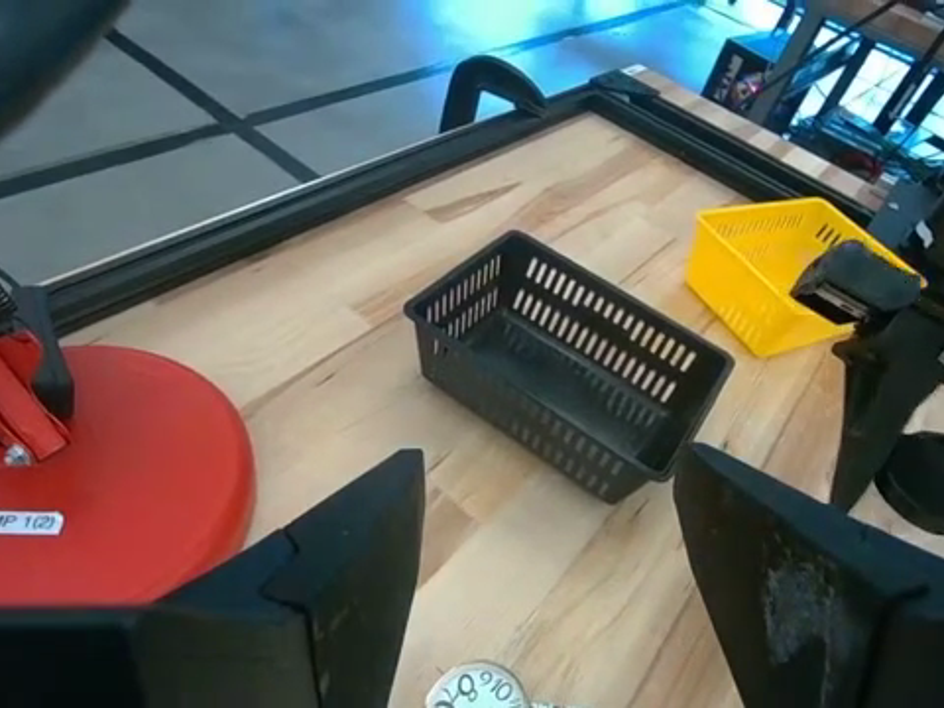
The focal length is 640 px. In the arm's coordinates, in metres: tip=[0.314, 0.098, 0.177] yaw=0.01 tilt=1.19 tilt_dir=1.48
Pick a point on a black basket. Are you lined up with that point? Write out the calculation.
Black basket: at (585, 374)
Spot straight below the gripper: below the picture
Offset right in the picture ≈ 0.085 m
Offset up in the picture ≈ 0.218 m
Picture right, in the arm's axes = (cos(yaw), sin(yaw)) = (cos(0.01), sin(0.01)) = (1.000, 0.010)
Picture up, in the arm's axes = (-sin(yaw), cos(yaw)) = (-0.010, 1.000)
Move = offset right * picture right + offset up * picture up = 0.085 * (1.000, 0.010) + 0.218 * (-0.010, 1.000) = (0.083, 0.219) m
New position = tip + move = (0.314, 0.098) + (0.083, 0.219) = (0.397, 0.317) m
Length of the move = sqrt(0.083^2 + 0.219^2) = 0.234 m
Lined up (within 0.02 m)? 0.234 >= 0.02, so no
